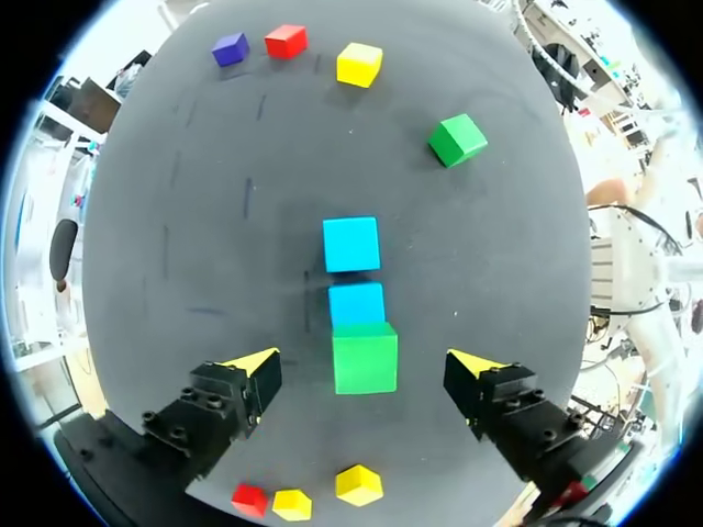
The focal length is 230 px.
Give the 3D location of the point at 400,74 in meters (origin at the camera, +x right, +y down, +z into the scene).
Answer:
(0.038, -0.191, 0.165)

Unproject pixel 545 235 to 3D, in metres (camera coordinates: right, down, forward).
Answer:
(0.182, -0.033, 0.175)

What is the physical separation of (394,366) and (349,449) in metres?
0.13

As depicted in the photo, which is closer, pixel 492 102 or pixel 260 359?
pixel 260 359

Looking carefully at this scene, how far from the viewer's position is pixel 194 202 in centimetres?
14.9

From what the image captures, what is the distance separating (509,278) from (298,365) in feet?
0.60

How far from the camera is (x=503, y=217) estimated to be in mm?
170

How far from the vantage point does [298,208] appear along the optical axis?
15.6 centimetres

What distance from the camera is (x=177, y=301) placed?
0.481ft

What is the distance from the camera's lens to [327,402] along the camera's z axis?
0.16 metres

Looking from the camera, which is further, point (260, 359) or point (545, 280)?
point (545, 280)

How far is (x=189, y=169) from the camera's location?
0.486 feet

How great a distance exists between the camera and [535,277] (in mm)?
173

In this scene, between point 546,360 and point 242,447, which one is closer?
point 242,447

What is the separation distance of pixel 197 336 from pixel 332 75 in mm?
260

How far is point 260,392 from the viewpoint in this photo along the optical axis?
81mm

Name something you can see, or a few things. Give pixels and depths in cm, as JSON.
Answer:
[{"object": "stacked green cube", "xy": [365, 357], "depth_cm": 10.0}]

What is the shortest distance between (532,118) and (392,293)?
27.7cm
